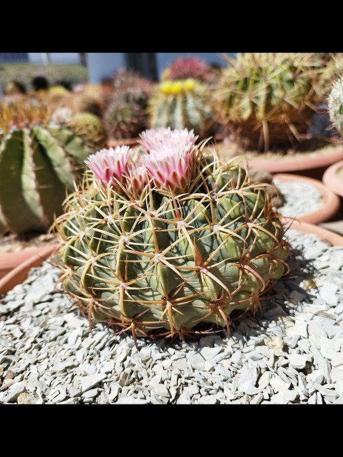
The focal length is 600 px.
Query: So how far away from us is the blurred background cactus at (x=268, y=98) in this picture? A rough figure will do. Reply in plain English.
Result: From where the picture was taken, the blurred background cactus at (x=268, y=98) is about 86 cm away.
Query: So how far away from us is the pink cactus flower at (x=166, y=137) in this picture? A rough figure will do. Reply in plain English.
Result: From where the picture was taken, the pink cactus flower at (x=166, y=137) is about 54 cm away.
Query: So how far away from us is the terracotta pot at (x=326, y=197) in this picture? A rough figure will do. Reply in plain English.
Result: From where the picture was taken, the terracotta pot at (x=326, y=197) is about 76 cm away.
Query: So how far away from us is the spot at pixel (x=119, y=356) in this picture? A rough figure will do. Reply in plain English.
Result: From where the picture was taken, the spot at pixel (x=119, y=356) is about 52 cm away.
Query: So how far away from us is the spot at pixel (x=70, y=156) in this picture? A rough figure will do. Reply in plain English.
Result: From where the picture was taken, the spot at pixel (x=70, y=156) is about 72 cm away.
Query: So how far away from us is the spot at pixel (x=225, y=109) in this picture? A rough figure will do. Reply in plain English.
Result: From where the picture was taken, the spot at pixel (x=225, y=109) is about 92 cm away.
